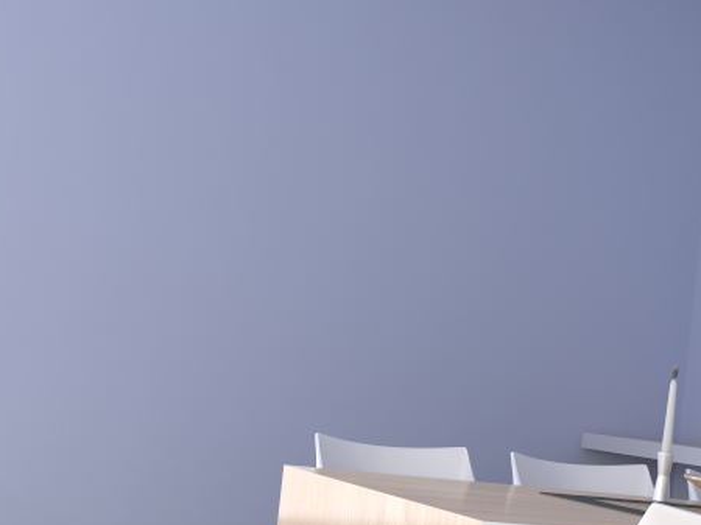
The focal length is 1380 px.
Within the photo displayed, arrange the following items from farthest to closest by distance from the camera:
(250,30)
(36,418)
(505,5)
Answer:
(505,5) → (250,30) → (36,418)

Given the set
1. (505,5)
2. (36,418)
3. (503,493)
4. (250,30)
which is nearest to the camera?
(503,493)

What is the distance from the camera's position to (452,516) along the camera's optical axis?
2427 mm

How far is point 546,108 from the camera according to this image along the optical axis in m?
5.53

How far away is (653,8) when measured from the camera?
18.8 ft

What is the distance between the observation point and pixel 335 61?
5.19 m

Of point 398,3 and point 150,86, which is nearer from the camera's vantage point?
point 150,86

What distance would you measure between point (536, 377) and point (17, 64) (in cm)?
230

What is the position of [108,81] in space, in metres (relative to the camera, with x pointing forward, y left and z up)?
(4.86, 0.85, 0.63)

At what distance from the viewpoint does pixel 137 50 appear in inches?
193

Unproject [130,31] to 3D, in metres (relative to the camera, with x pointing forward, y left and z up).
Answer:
(4.90, 0.77, 0.81)

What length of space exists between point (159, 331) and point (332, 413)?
73cm

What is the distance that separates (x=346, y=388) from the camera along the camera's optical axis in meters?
5.16

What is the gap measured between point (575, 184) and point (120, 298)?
1.90 metres

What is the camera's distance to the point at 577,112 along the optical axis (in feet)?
18.3

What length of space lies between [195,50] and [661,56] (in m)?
1.97

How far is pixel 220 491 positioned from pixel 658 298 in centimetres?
200

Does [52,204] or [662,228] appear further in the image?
[662,228]

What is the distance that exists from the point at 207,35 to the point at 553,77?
55.8 inches

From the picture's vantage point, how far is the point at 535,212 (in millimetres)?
5492

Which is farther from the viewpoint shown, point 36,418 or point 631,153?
point 631,153

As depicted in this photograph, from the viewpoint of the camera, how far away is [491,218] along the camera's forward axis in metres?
5.41

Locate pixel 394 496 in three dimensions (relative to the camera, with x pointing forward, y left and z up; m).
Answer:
(2.66, -0.09, -0.45)
